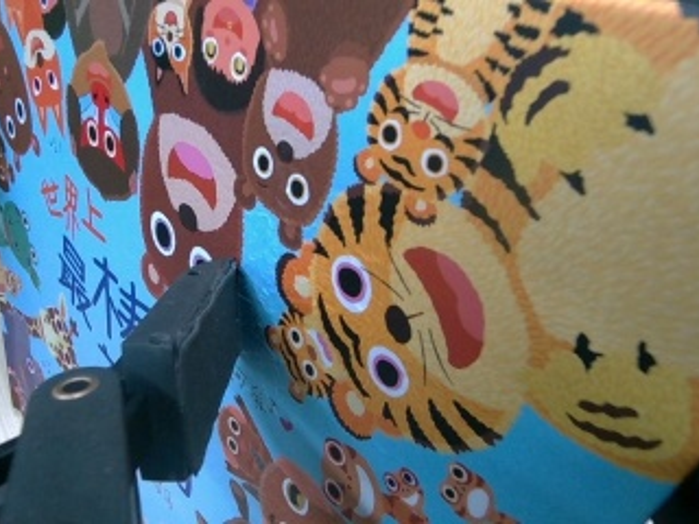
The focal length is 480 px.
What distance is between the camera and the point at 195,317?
74 millimetres

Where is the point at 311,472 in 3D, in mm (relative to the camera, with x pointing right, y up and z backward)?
(-8, -42, -93)

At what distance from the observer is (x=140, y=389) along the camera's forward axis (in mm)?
65

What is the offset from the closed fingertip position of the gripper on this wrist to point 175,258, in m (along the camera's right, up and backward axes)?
(-0.047, 0.007, -0.001)

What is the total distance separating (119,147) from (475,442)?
106 millimetres

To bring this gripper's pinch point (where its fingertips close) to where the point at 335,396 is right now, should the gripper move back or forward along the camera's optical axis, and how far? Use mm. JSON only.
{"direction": "back", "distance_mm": 29}

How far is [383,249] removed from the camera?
0.070 meters

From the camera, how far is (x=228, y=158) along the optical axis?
0.085 meters

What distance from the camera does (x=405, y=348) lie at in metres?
0.072

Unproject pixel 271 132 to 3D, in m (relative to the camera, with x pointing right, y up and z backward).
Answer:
(-0.013, 0.021, -0.078)

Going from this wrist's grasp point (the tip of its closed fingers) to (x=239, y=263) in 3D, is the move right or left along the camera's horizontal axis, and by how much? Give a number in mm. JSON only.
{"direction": "left", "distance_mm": 26}

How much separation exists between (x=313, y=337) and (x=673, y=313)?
0.053 meters

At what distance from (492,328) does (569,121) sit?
27 mm

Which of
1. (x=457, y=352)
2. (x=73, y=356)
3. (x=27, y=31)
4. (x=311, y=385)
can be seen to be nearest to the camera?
(x=457, y=352)

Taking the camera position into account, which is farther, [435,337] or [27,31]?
[27,31]

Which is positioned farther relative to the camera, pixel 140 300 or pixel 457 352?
pixel 140 300

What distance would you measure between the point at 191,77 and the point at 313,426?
0.069 meters

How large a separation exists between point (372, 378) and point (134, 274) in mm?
97

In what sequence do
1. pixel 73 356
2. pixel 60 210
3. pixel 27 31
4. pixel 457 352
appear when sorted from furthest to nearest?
pixel 73 356
pixel 60 210
pixel 27 31
pixel 457 352

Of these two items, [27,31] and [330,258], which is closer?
[330,258]

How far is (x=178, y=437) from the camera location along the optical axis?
66mm

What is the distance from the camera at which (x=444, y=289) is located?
65mm

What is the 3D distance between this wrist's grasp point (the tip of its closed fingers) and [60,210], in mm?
129

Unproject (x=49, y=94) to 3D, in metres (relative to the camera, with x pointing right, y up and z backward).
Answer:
(-0.096, 0.054, -0.148)

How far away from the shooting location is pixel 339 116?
6.9cm

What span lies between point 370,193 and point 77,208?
0.135m

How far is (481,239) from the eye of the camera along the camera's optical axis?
0.060 meters
